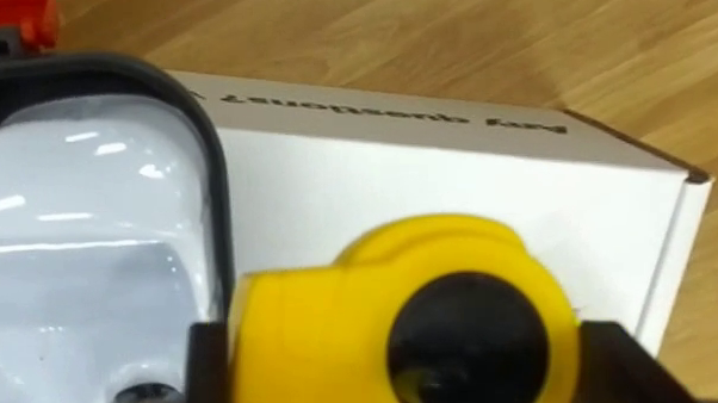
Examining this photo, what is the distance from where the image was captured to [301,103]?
0.351m

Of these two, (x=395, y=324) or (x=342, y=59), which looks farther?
(x=342, y=59)

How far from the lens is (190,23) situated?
14.87 inches

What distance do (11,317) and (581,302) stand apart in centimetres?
20.0

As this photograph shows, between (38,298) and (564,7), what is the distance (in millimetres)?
267

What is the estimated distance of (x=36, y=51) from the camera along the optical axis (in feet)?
0.765

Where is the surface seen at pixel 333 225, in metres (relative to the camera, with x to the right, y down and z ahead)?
(-0.009, 0.009, 0.303)

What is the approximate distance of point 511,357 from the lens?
16.1cm

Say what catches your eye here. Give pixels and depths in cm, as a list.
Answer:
- white box (342, 188): 30.0 cm

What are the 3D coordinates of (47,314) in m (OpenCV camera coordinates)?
(-0.100, 0.036, 0.270)

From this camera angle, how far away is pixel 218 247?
0.250 meters

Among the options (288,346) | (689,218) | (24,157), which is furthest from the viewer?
(689,218)

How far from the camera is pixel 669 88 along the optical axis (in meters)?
0.437

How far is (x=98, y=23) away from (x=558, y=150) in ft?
0.640

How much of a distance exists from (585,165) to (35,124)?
0.607 ft

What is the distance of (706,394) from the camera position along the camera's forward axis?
1.642 feet

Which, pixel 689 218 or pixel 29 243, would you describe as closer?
pixel 29 243

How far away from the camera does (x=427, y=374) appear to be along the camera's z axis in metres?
0.160
